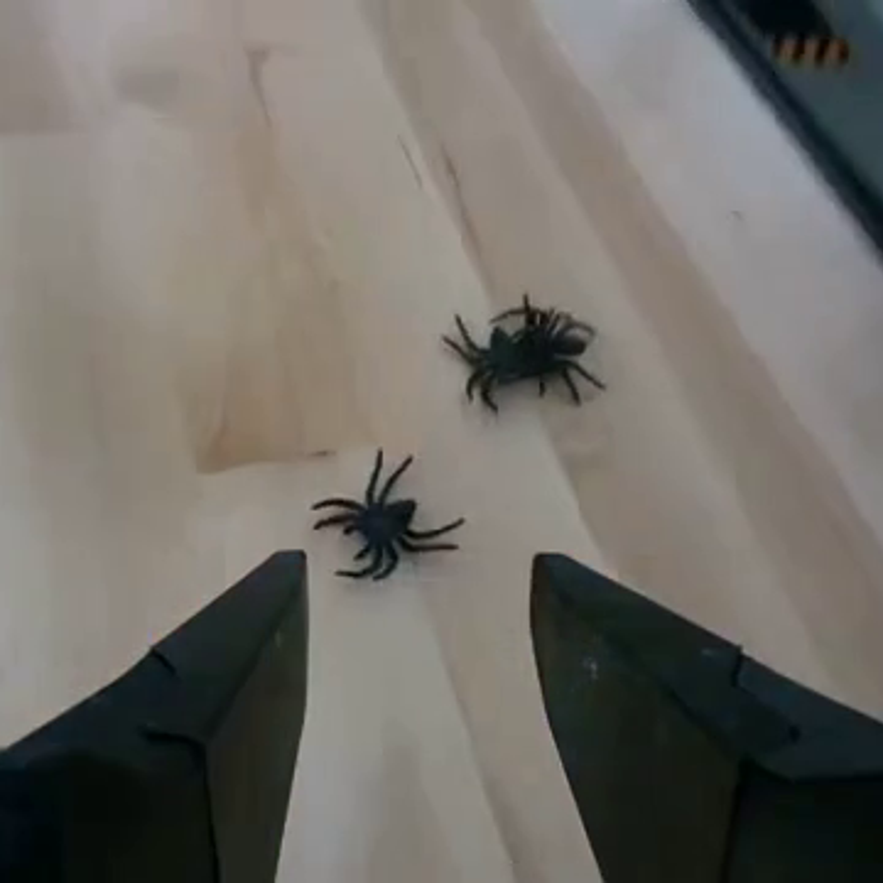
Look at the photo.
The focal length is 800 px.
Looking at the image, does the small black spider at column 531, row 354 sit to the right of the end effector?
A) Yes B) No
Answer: A
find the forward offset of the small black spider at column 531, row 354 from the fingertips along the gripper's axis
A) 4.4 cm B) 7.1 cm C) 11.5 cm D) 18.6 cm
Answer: C
